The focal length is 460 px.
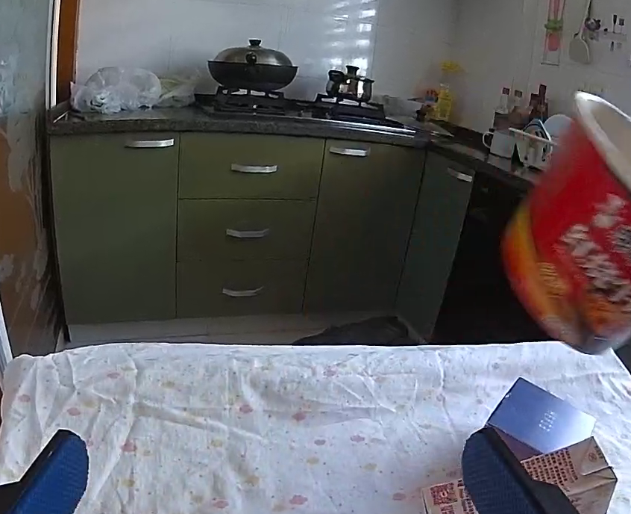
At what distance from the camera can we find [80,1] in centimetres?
144.8

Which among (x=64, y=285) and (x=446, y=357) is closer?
(x=446, y=357)

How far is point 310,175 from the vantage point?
1.527m

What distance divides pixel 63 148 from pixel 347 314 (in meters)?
1.209

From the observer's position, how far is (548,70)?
65.16 inches

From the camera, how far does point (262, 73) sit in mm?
1507

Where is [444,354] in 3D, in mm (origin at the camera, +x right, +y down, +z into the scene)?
(121, 87, 407)

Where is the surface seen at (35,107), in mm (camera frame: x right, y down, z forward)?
(-787, -457, 1099)

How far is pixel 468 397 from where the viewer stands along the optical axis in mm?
386

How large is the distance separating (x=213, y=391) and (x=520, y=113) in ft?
5.722

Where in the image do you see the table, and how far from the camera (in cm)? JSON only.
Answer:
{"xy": [212, 489], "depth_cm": 26.2}

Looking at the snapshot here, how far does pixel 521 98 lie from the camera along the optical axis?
1.734m

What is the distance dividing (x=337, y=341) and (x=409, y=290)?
0.346 meters

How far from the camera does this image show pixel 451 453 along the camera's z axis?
1.067ft

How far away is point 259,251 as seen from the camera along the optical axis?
1578mm

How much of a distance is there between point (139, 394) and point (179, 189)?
116.9 centimetres

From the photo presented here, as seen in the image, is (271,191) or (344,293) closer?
(271,191)

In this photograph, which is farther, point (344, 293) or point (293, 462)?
point (344, 293)

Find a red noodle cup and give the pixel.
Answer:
[607,235]
